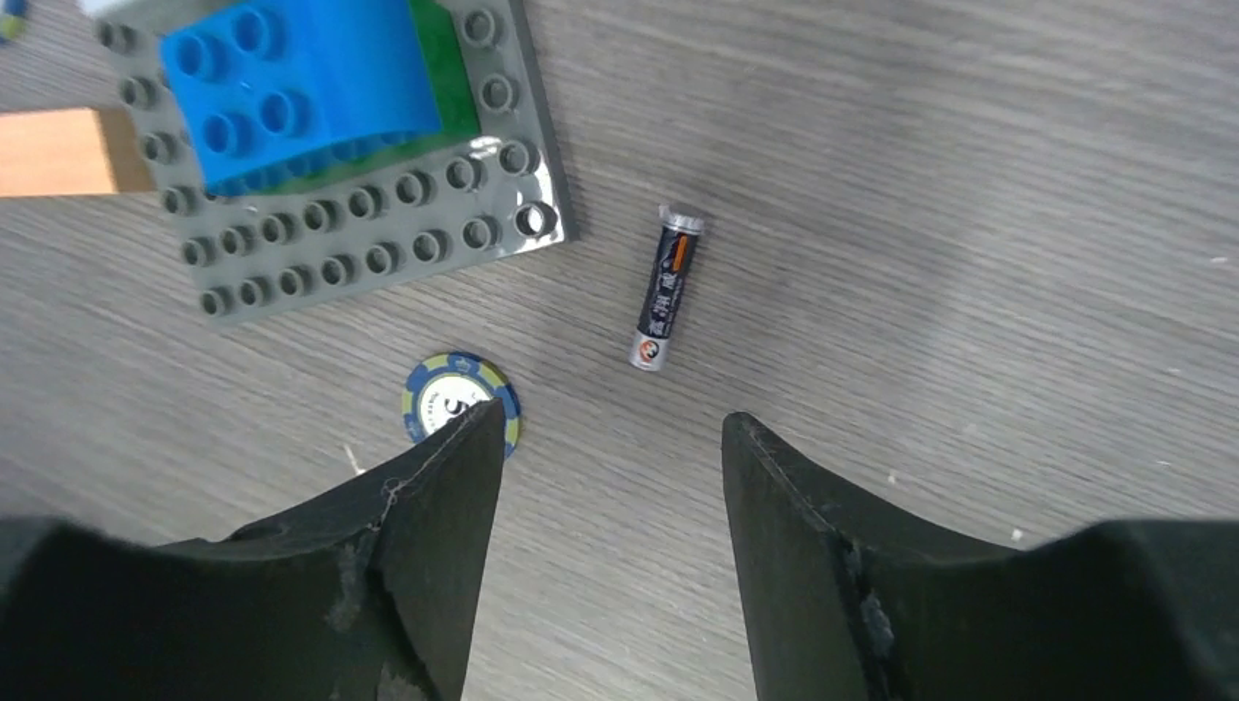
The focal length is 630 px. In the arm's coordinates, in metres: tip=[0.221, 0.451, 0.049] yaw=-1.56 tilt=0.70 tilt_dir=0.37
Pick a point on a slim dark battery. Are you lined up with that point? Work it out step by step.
Slim dark battery: pixel (681, 218)
Going straight down, the gripper lands at: (644, 386)
Error right in the picture ≈ 0.012 m
Error up in the picture ≈ 0.047 m
Picture right, in the arm's axes = (cos(yaw), sin(yaw)) = (cos(-1.56), sin(-1.56)) = (0.011, -1.000)
Picture up, in the arm's axes = (-sin(yaw), cos(yaw)) = (1.000, 0.011)
Move = error right × picture right + error up × picture up = 0.012 × (0.011, -1.000) + 0.047 × (1.000, 0.011) = (0.047, -0.011) m
New position = tip + move = (0.221, 0.451) + (0.047, -0.011) = (0.268, 0.440) m
Length of the move = √(0.047² + (-0.011)²) = 0.048 m
Lined up (within 0.02 m)? 0.048 ≥ 0.02, so no
